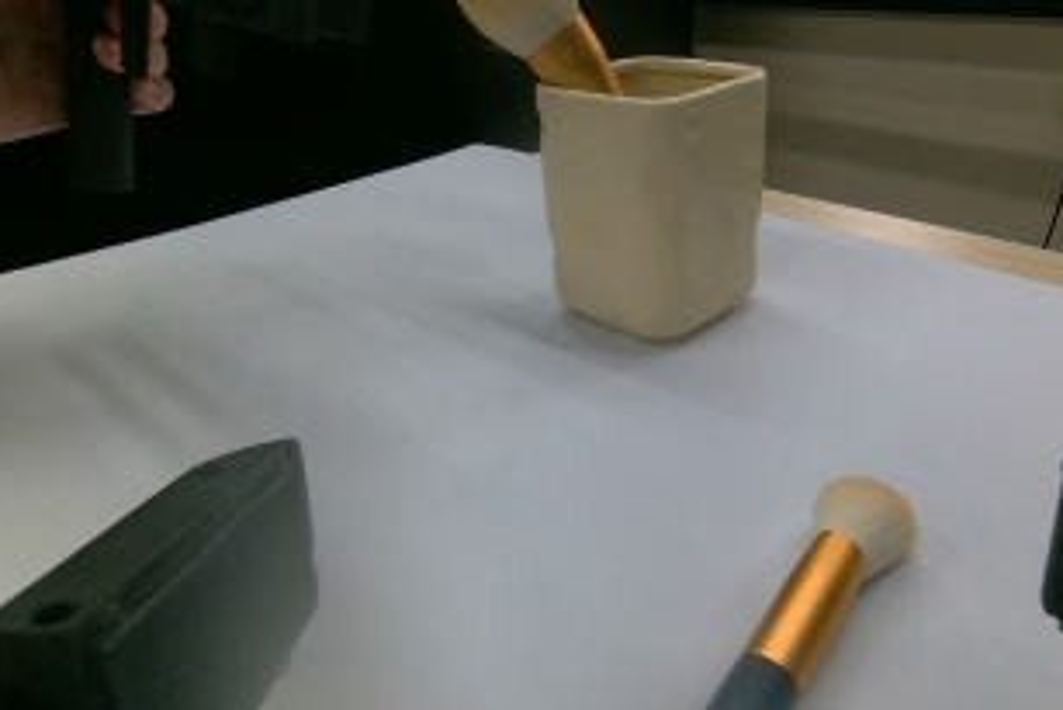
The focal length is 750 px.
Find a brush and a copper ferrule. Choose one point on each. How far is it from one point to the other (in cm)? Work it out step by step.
Brush: at (562, 53), depth: about 31.2 cm
Copper ferrule: at (805, 614), depth: about 19.1 cm
Offset across the image: about 21.3 cm
Depth offset = 31.2 - 19.1 = 12.1 cm
Straight-line distance = sqrt(offset across the image^2 + depth offset^2) = sqrt(21.3^2 + 12.1^2) = 24.5 cm
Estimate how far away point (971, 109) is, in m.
1.32
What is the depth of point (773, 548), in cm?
23.4
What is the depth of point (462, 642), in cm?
21.1
